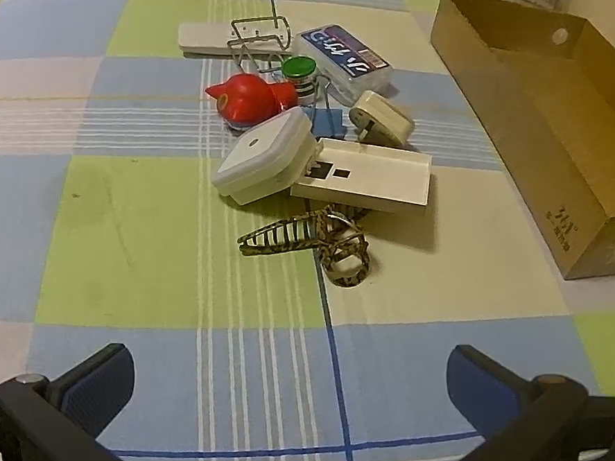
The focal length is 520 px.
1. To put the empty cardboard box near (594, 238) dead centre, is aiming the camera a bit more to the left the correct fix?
No
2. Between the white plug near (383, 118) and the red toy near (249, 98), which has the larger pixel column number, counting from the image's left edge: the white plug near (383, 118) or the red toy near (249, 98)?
The white plug
